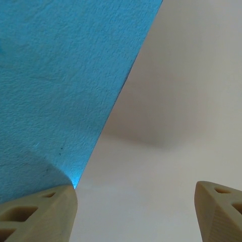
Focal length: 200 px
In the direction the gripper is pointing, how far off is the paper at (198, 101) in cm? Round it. 4 centimetres
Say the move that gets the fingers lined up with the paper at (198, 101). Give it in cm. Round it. 4 centimetres right, then 3 centimetres up
